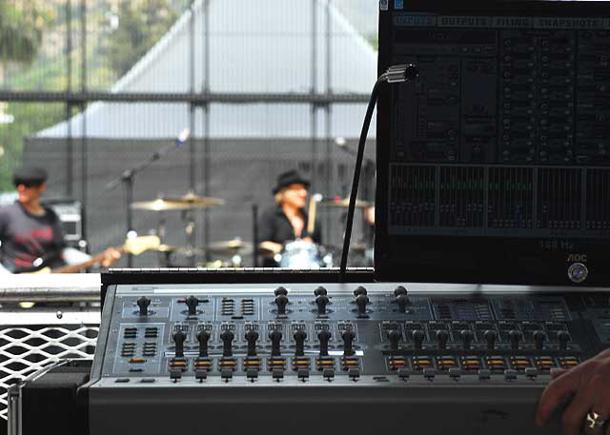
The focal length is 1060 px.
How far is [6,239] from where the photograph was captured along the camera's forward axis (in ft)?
27.3

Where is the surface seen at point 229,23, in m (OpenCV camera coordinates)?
(-0.88, -2.25, 12.26)

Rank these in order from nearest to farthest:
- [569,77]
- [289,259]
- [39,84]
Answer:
[569,77]
[289,259]
[39,84]

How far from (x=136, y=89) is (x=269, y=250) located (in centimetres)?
385

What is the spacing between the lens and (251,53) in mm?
12102

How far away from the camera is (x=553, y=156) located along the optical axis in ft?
4.66

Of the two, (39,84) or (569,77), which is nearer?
(569,77)

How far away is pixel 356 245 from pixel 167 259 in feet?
5.86

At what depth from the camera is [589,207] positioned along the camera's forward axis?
1.42 m

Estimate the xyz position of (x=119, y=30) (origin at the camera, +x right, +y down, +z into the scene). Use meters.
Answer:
(-2.13, -2.14, 12.17)

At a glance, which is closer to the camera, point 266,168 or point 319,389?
point 319,389

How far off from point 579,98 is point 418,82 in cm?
21

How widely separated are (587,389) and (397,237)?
38 cm

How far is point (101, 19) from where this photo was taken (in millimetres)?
12172

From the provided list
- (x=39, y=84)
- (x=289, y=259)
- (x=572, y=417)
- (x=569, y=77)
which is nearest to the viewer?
(x=572, y=417)

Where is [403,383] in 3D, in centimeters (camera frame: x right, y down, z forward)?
(11, 18, 116)

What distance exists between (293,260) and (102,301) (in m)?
6.63

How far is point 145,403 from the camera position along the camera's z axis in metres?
1.13

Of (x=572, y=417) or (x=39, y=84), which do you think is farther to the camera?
(x=39, y=84)

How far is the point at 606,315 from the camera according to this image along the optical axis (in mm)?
1335

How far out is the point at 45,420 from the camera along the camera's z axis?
120 cm

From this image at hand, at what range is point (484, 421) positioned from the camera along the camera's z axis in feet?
3.76

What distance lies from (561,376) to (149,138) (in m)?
11.0
